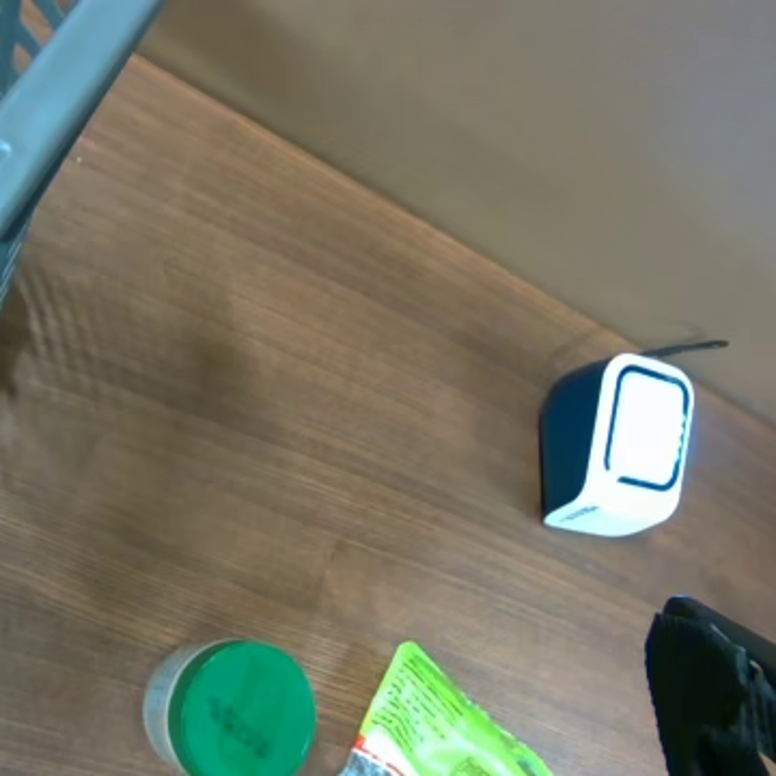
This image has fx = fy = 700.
To tow the green round lid at column 242, row 710 toward the nearer side edge of the picture, do you pull it left?
yes

Is less or more of the green round lid at column 242, row 710 found on the photo's left half than on its right half?
more

